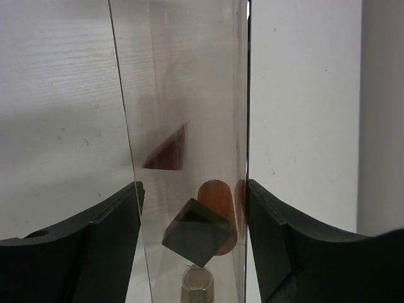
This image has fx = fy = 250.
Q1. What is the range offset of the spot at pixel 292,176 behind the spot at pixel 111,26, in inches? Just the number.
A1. 5.2

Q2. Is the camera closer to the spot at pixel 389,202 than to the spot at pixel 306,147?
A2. No.

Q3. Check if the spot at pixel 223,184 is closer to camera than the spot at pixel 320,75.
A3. Yes.

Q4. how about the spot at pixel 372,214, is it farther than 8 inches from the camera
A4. Yes.

